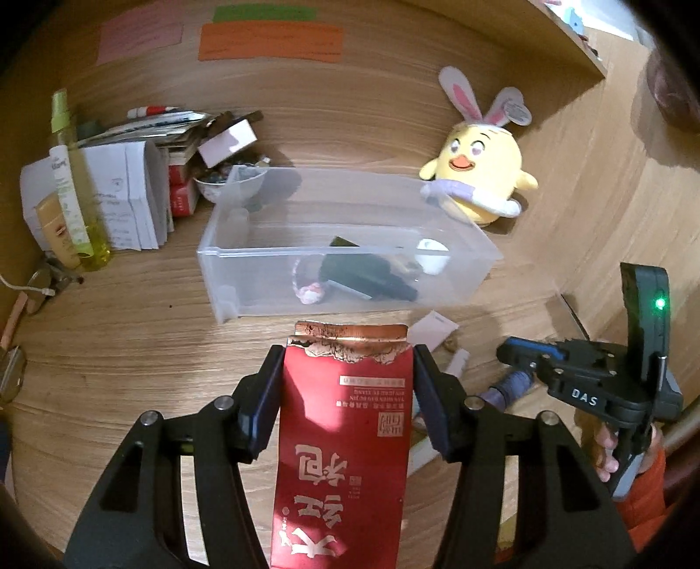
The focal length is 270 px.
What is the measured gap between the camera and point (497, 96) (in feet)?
1.119

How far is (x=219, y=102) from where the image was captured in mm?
291

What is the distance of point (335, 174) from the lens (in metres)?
0.301

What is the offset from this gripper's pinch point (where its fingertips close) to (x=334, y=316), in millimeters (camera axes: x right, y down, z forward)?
(-14, -5, 110)

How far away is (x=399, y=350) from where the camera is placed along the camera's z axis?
0.353 feet

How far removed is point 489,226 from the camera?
1.459 ft

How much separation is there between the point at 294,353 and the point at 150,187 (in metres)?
0.250

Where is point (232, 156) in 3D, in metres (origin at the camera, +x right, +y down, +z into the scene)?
(-0.152, -0.164, 0.298)

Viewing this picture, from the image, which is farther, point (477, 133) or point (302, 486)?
point (477, 133)

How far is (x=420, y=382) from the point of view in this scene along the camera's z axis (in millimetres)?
99

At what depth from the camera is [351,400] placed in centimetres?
9.8

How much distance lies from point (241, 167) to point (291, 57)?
19.4 cm

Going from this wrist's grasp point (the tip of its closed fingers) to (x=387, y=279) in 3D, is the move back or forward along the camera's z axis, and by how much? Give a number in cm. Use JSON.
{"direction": "forward", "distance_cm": 8.8}

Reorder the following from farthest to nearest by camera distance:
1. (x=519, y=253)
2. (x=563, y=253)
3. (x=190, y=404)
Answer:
(x=519, y=253), (x=563, y=253), (x=190, y=404)

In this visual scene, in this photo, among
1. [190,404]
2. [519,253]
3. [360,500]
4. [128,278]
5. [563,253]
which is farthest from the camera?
[519,253]

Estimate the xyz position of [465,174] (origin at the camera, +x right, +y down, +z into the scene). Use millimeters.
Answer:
(175, -163, 357)

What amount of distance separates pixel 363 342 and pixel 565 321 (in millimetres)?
352

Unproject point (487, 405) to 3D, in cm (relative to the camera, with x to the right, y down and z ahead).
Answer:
(4.4, 3.9, 7.1)

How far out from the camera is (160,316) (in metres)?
0.200

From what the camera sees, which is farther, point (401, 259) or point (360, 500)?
point (401, 259)

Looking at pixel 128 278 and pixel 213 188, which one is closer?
pixel 128 278

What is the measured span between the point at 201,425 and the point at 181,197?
1.014ft

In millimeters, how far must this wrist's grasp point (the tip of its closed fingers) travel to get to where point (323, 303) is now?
100

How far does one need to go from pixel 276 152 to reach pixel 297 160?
1.48 inches

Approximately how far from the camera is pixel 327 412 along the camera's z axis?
0.318ft

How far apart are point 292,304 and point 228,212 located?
0.105m

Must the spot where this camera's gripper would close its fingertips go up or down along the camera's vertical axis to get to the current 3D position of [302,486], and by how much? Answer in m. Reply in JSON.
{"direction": "down", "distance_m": 0.049}
